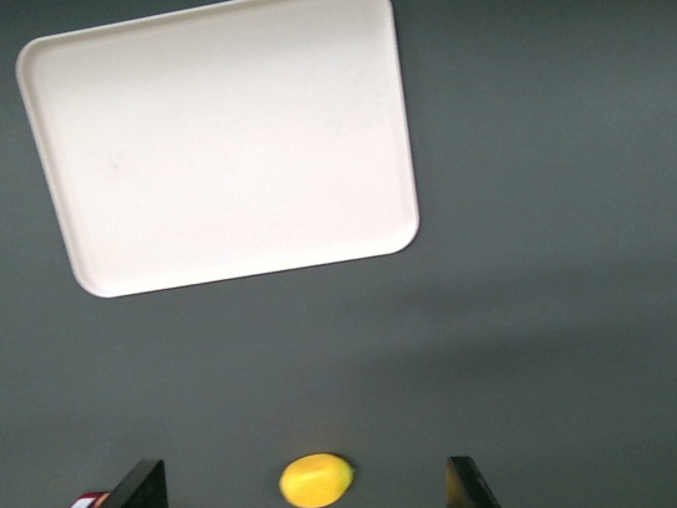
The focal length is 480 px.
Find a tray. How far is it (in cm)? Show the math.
Pixel: (223, 145)
Edges: (43, 169), (405, 112)
Size in the image = √((405 - 43)² + (169 - 112)²) = 366 px
Real size ≈ 38.6 cm
Depth = focal length × real size / size in the image = 480 × 38.6 / 366 = 50.6 cm
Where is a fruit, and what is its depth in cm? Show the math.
Pixel: (316, 481)
Edges: (279, 481), (352, 481)
Size in the image = 352 - 279 = 73 px
Real size ≈ 8.6 cm
Depth = focal length × real size / size in the image = 480 × 8.6 / 73 = 56.5 cm
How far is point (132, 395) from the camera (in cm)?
57.7
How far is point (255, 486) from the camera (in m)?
0.600
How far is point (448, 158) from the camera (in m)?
0.496
